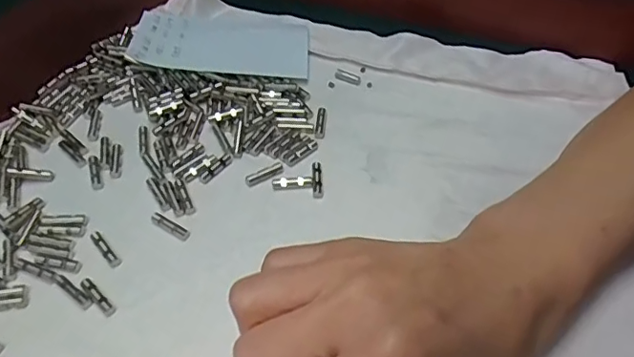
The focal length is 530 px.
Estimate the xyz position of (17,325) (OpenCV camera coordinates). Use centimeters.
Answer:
(-12.4, 6.1, 22.1)

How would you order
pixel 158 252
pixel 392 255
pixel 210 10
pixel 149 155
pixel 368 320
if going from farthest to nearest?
pixel 210 10, pixel 149 155, pixel 158 252, pixel 392 255, pixel 368 320

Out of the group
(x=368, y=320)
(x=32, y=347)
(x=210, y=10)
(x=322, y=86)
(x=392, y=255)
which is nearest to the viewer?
(x=368, y=320)

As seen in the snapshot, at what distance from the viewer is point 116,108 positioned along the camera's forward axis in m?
0.301

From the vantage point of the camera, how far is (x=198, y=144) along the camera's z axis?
0.928ft

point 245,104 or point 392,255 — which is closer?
point 392,255

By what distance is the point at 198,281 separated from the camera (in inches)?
9.22

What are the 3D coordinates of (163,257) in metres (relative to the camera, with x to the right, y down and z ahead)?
(-0.070, 0.036, 0.242)

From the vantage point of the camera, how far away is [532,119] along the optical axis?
0.296 meters

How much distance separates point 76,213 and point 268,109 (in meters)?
0.112

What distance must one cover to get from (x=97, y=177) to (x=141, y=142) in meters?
0.029

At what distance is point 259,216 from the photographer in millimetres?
258

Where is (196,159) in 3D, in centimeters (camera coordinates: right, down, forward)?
(-6.2, -1.0, 27.6)

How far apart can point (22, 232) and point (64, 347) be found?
0.206ft

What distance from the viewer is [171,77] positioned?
307 millimetres

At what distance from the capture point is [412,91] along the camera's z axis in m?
0.313

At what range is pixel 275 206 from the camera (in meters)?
0.260

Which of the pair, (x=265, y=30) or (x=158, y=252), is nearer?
(x=158, y=252)

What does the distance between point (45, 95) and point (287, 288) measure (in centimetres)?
20.6

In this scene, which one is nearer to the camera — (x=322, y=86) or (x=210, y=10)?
(x=322, y=86)

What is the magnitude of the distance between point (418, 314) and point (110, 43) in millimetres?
260

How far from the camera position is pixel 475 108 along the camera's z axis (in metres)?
0.303

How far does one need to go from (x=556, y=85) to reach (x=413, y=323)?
0.209 metres
